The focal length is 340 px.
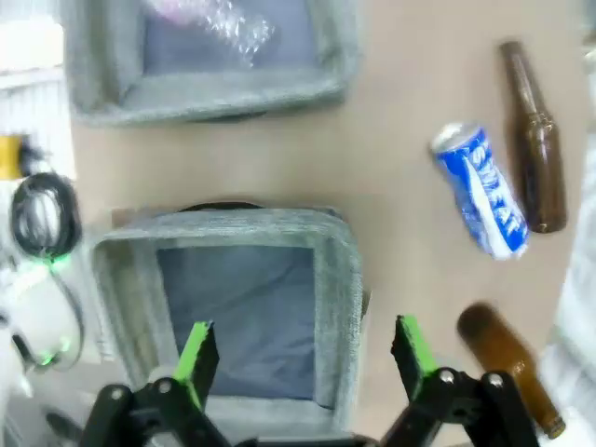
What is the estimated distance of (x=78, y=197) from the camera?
31.2 centimetres

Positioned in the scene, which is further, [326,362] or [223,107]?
[326,362]

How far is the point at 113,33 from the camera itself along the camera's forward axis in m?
0.242

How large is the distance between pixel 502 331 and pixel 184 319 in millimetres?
339

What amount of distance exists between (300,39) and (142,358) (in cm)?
35.4

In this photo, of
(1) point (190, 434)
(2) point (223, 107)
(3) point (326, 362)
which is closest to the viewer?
(1) point (190, 434)

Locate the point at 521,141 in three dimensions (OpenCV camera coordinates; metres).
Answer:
(0.213, -0.086, 0.264)

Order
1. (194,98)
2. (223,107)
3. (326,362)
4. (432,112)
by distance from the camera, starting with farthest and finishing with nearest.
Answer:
(326,362)
(432,112)
(194,98)
(223,107)

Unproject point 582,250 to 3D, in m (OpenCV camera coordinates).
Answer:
(0.367, 0.026, 0.322)

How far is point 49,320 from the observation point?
0.427 m

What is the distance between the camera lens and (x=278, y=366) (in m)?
0.362

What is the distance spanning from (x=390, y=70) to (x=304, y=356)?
0.308 metres

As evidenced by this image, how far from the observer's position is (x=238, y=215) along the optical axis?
246 millimetres

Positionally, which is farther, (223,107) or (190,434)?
(223,107)

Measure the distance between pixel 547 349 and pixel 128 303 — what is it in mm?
577

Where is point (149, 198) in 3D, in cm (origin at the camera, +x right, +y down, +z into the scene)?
(-14.9, -3.2, 31.3)

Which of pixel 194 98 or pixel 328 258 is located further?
pixel 328 258

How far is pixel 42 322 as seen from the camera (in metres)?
0.409

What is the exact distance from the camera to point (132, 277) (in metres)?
0.316

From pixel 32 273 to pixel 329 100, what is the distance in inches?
21.12

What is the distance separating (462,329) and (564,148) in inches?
9.65

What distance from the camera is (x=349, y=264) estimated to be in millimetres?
243

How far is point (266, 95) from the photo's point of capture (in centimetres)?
19.0
